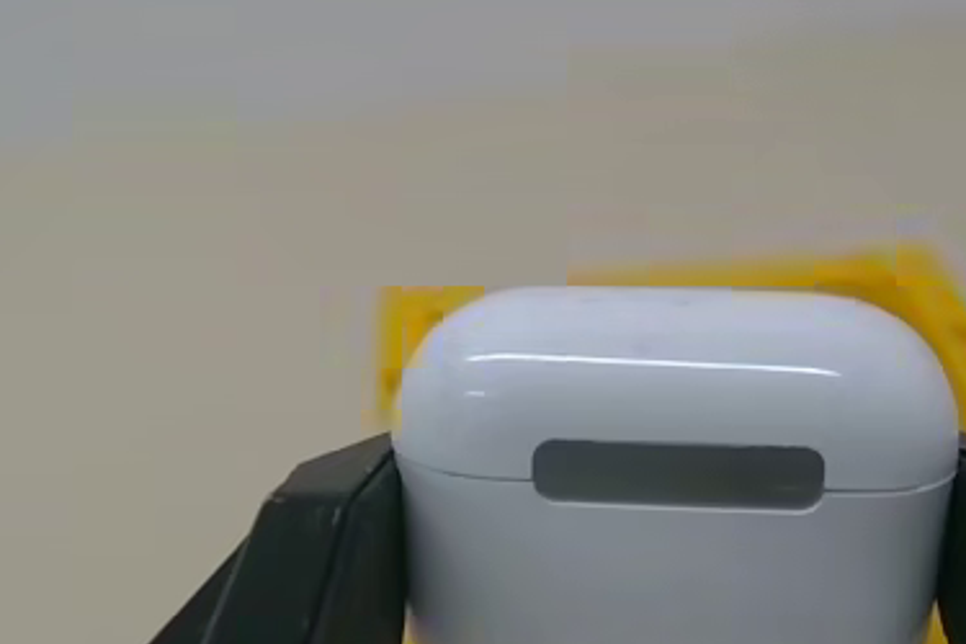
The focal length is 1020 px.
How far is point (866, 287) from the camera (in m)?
0.216
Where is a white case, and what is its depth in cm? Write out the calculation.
Position in the image: (678, 493)
Edge pixels: (409, 505), (942, 518)
Span in the image = sqrt((942 - 409)^2 + (518 - 505)^2) = 533 px
Physical span ≈ 4.5 cm
Depth = focal length * physical span / span in the image = 1020 * 4.5 / 533 = 8.6 cm
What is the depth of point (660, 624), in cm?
8.8
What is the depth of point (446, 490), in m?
0.086
